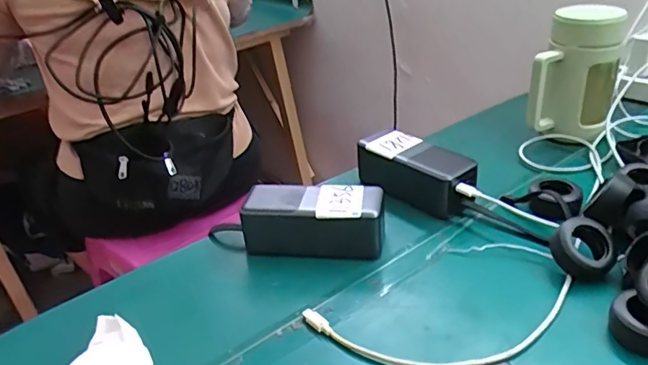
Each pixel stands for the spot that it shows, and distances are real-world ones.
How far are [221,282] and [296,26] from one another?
93.0 centimetres

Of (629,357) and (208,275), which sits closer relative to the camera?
(629,357)

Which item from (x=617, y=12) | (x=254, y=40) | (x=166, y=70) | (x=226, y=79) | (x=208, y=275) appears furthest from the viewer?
(x=254, y=40)

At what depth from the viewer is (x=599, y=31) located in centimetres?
59.0

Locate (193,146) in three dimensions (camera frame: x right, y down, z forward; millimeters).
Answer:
(-206, -58, 845)

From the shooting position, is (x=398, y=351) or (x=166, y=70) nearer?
(x=398, y=351)

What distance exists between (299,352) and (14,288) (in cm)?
102.4

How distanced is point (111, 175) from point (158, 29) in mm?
268

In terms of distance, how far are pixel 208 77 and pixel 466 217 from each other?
1.494 ft

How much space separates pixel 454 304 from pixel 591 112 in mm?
346

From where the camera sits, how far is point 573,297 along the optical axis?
1.390 ft

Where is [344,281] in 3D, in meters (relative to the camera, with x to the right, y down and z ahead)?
(0.018, 0.086, 0.463)

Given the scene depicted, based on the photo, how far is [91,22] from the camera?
604mm

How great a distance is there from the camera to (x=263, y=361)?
398mm

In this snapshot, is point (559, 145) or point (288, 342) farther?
point (559, 145)

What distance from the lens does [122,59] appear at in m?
0.645

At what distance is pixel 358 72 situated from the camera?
1.583 metres

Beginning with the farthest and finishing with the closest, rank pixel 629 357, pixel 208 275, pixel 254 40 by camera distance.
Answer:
pixel 254 40 > pixel 208 275 > pixel 629 357

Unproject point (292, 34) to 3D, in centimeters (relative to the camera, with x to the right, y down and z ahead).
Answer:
(-7.7, -36.3, 131.0)

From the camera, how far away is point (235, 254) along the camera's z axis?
50.9 centimetres

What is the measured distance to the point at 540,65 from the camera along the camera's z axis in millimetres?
606

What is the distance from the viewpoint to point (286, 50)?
4.439ft

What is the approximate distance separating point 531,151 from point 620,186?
0.169m
